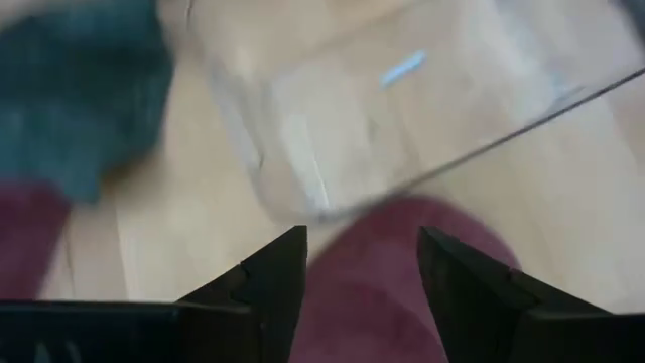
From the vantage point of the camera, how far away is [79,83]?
277 mm

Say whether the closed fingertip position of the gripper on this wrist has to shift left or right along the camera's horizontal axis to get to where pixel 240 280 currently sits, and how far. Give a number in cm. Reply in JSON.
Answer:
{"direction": "left", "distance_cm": 2.7}

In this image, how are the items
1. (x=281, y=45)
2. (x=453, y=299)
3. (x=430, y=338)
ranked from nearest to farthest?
(x=453, y=299) → (x=430, y=338) → (x=281, y=45)

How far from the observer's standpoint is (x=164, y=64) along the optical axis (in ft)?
1.01

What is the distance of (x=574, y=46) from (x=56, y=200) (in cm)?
46.6

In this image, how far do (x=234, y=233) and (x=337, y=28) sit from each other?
208mm

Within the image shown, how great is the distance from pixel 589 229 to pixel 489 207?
7.4 cm

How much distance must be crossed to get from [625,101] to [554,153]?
75 millimetres

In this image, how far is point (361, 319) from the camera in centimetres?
24.1

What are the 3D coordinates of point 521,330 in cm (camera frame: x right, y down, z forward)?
(3.3, 2.5, 5.5)

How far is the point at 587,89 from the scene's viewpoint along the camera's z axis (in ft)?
0.89

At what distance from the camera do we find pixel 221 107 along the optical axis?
0.30m

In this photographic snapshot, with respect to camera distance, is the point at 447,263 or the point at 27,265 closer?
the point at 447,263

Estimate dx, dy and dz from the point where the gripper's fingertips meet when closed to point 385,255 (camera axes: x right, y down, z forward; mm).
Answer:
(37, 36, 146)

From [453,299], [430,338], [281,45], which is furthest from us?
[281,45]

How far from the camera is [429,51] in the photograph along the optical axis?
290 millimetres

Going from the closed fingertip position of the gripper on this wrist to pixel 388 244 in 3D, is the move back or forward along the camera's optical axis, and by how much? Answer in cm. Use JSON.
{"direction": "forward", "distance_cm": 14.8}

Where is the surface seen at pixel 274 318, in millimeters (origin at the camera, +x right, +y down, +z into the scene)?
(-11, 30, 72)

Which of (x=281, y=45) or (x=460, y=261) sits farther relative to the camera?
(x=281, y=45)

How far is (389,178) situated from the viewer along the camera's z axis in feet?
0.88

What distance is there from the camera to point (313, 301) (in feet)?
0.83

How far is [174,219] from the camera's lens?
0.924 feet

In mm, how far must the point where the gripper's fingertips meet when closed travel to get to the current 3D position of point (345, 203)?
159

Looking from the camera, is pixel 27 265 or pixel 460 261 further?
pixel 27 265

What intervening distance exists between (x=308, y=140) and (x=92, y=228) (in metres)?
0.21

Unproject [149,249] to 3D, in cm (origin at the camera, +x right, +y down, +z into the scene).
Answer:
(-15.1, 5.5, 27.8)

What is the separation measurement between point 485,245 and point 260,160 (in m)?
0.20
